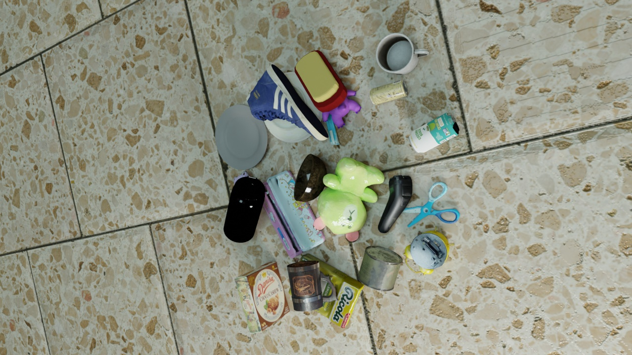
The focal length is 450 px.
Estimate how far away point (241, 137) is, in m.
1.238
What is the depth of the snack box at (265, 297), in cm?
118.8
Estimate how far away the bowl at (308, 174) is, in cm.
112.1
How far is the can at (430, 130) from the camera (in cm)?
99.8
